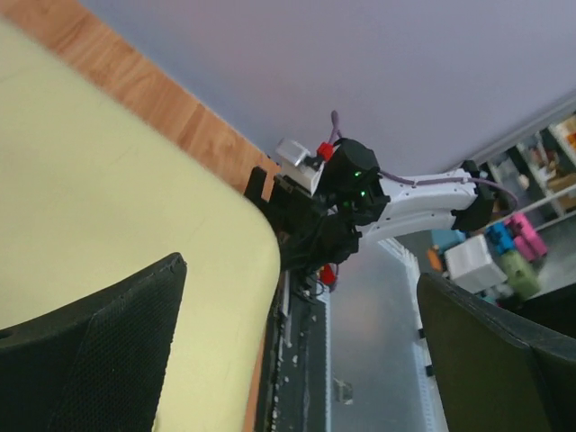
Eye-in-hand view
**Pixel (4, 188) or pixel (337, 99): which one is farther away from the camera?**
pixel (337, 99)

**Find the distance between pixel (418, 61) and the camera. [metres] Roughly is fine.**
about 0.83 metres

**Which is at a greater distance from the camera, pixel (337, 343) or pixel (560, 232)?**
pixel (560, 232)

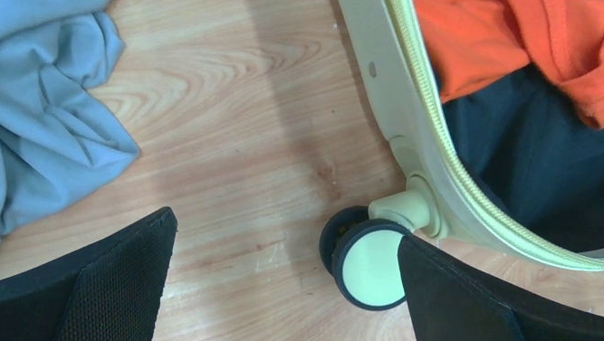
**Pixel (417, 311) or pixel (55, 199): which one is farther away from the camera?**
pixel (55, 199)

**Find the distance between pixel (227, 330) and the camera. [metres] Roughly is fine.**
about 0.26 metres

